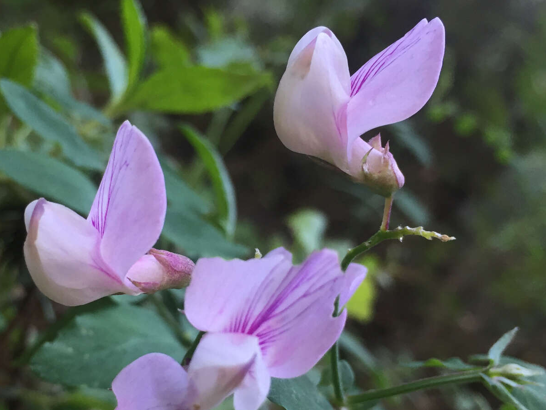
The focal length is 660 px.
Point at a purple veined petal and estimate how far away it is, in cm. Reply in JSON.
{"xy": [129, 201], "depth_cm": 8.2}
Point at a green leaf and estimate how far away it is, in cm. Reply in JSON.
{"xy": [103, 346], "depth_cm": 10.4}
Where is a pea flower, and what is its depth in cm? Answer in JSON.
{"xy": [106, 233], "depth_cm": 8.5}
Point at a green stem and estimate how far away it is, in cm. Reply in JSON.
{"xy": [416, 385], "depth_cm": 9.1}
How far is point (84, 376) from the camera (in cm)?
10.2
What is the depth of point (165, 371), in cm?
7.9
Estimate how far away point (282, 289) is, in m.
0.082
